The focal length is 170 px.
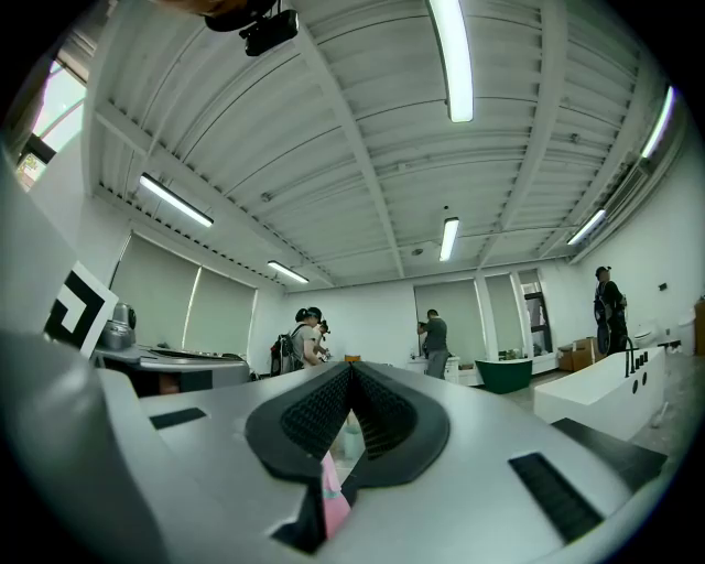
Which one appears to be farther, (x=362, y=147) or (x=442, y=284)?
(x=442, y=284)

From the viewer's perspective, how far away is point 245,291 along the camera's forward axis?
4.164 metres

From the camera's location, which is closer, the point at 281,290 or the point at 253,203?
the point at 253,203

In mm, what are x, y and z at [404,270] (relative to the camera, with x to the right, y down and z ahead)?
(1303, -247, 3946)

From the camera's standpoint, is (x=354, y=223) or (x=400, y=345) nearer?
(x=354, y=223)

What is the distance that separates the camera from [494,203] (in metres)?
1.838

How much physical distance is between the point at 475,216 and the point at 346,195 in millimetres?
1995

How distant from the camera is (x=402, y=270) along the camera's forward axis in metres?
3.607

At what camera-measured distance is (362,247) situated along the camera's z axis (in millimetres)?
3156

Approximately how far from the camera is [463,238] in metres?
2.566

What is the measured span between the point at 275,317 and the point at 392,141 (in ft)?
16.891

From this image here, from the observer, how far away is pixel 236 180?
164.0 cm

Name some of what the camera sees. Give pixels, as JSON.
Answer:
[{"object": "pink bottle", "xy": [332, 503]}]

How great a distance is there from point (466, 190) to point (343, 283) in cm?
355.6

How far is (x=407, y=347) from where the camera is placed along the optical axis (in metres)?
3.671

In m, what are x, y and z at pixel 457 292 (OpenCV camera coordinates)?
(2.602, 0.292, 3.670)

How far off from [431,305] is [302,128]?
408.6 centimetres

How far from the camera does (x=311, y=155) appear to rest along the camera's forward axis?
1468 mm
